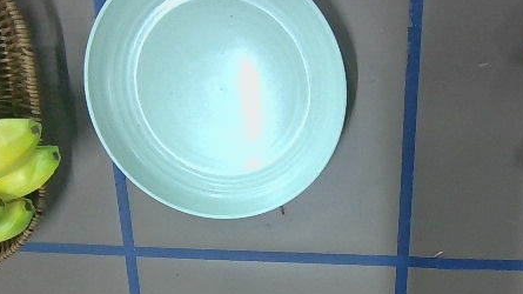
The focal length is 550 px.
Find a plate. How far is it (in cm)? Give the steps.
Location: (216, 79)
Endpoints: (85, 84), (344, 84)
Apparent size = 344 - 85 = 259 px
Actual size: about 19.3 cm
Depth = focal length * actual size / apparent size = 550 * 19.3 / 259 = 41.0 cm
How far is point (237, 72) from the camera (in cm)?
41.5
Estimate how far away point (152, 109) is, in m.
0.430
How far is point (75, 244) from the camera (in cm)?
48.5
